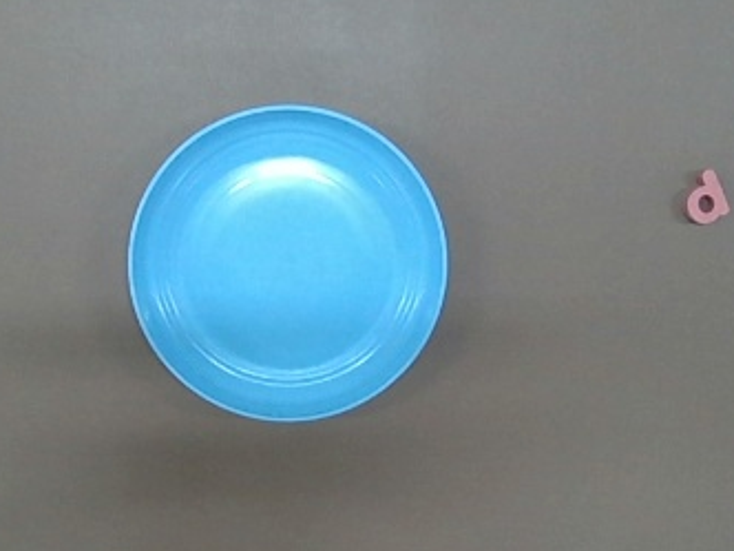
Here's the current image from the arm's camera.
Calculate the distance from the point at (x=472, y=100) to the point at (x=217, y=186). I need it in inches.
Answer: 7
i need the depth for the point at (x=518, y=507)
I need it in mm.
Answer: 598
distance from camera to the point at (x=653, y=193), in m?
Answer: 0.58
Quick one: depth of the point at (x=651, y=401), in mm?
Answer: 599
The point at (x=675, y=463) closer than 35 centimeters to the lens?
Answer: no
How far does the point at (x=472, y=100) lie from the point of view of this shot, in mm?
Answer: 557
